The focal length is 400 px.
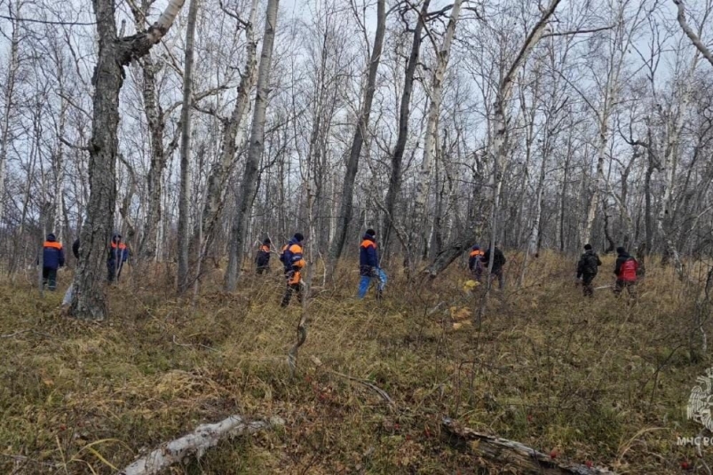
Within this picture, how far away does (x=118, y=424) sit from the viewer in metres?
3.02

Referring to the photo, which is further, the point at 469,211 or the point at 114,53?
the point at 469,211

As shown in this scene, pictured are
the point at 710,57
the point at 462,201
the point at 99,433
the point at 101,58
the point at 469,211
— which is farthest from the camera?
the point at 462,201

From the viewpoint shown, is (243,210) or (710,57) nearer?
(710,57)

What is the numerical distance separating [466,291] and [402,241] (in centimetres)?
189

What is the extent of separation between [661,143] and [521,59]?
47.4 feet

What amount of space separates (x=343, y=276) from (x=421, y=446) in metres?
5.18

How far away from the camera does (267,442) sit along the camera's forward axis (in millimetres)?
3236

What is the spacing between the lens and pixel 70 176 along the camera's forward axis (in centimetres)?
1781

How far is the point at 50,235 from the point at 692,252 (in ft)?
44.9

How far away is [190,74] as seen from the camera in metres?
6.29

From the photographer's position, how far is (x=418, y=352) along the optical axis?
5.12 metres

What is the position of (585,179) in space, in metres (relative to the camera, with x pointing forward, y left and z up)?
(22.81, -13.21, 3.33)

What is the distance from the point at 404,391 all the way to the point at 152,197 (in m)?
8.63

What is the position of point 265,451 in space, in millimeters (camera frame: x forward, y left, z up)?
(3111, 719, -1682)

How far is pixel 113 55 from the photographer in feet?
17.1

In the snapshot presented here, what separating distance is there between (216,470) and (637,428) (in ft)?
11.8

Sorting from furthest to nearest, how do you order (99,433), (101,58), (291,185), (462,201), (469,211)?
(291,185) → (462,201) → (469,211) → (101,58) → (99,433)

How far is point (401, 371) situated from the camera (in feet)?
15.0

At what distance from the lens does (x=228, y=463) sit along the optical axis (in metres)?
2.93

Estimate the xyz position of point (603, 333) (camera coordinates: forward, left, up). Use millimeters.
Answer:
(6020, -3755, -1459)

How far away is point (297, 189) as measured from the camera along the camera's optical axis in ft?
78.4
